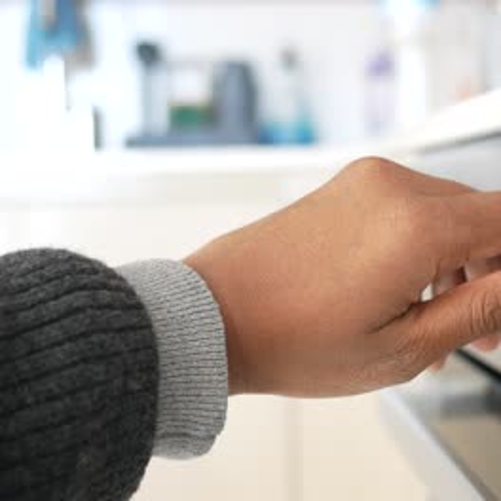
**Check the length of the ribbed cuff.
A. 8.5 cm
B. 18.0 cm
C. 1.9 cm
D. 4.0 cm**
A.

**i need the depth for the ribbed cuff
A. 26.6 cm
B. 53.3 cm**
B.

